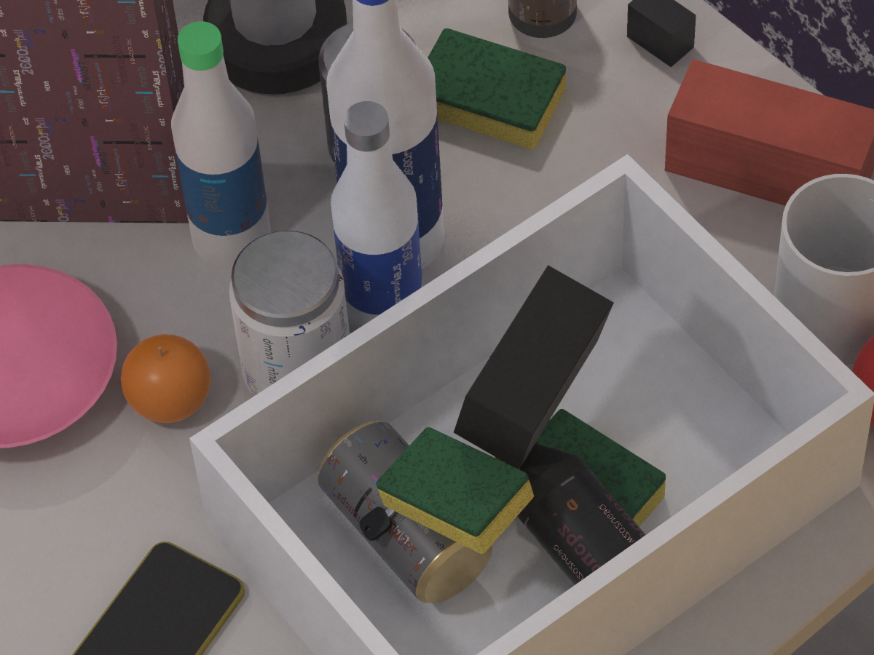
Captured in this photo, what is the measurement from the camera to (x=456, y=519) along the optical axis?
6.130 ft

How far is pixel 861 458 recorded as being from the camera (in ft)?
6.471

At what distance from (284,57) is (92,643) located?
507 mm

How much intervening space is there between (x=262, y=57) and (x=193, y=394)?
0.313 metres

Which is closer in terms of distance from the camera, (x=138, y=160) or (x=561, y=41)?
(x=138, y=160)

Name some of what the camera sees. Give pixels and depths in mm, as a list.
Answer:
- block [661, 28]: 2197 mm

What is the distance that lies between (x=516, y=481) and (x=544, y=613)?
10.0cm

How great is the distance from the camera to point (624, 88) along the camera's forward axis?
2.214 m

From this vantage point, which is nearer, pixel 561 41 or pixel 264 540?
pixel 264 540

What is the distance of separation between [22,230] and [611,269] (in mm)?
447

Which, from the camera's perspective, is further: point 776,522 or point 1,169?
point 1,169

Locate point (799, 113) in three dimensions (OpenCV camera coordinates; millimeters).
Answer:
(268, -159, 2107)

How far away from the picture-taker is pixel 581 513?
190.7cm

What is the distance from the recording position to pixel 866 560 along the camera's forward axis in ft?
6.475

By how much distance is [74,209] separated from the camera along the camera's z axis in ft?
7.042

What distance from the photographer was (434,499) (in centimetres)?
188.4

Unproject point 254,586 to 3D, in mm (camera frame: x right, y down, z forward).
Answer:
(-127, 180, 1980)

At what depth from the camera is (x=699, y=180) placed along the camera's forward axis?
85.05 inches
